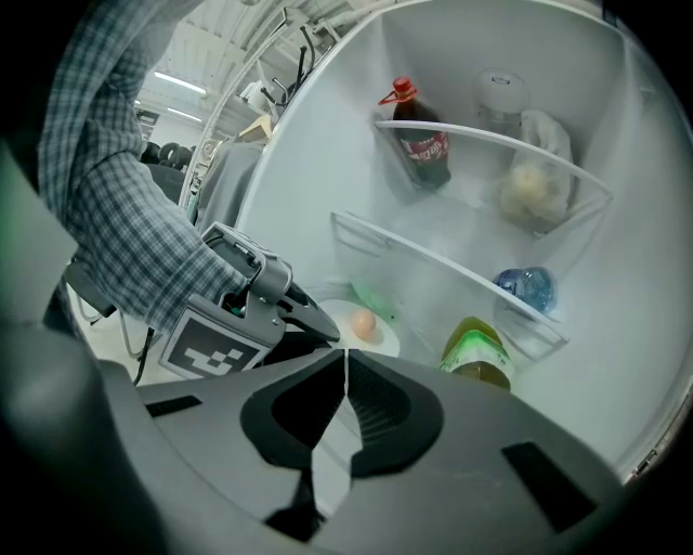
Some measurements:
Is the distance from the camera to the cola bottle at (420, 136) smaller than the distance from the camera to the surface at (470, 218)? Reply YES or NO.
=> YES.
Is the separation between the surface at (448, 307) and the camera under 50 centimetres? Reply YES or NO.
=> YES.
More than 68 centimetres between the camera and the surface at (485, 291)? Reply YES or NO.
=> NO.
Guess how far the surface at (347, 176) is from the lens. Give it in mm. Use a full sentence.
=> The depth of the surface at (347, 176) is 279 millimetres.
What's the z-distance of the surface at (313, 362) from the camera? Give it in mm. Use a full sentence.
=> The depth of the surface at (313, 362) is 87 millimetres.
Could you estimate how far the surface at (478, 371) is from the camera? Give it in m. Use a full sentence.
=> The distance between the lens and the surface at (478, 371) is 0.137 metres.
